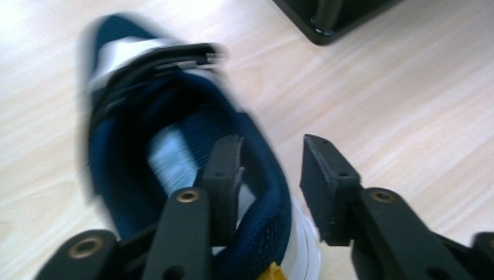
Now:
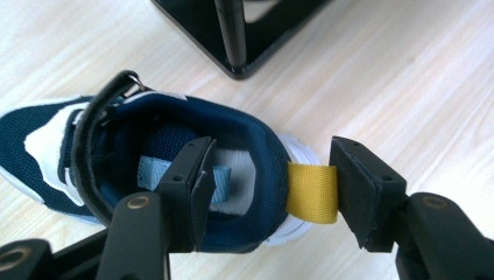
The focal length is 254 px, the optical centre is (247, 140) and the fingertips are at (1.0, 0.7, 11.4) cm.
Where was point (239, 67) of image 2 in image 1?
[324, 28]
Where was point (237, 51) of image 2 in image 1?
[327, 12]
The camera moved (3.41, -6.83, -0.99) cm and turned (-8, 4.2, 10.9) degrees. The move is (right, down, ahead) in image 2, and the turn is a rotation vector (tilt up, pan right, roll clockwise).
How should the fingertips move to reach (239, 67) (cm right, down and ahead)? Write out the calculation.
In image 1: (324, 28)
Lens distortion: small
With the camera's turn undone = (324, 28) rotated by (8, -4.2, -10.9) degrees = (282, -27)
Parallax in y = -27 - 67 = -94 px
Pixels from centre = -27 - 140 = -167 px
Depth = (focal length · move down - pixels from centre · move ahead) / parallax = (254 · (-6.83) - (-167) · (-0.99)) / (-94) = (-1734.82 - 165.33) / (-94) = -1900.15 / (-94) = 20.2 cm
Right of the camera = (x - centre x) · depth / focal length = (239 - 247) · 20.2 / 254 = -0.6 cm
Down from the camera = (y - centre y) · depth / focal length = (67 - 140) · 20.2 / 254 = -5.8 cm
Offset = (right, down, depth) - fingertips = (-0.6, -5.8, 20.2) - (1.0, 0.7, 11.4) = (-1.6, -6.5, 8.8) cm
Would the fingertips close on that exact spot? no
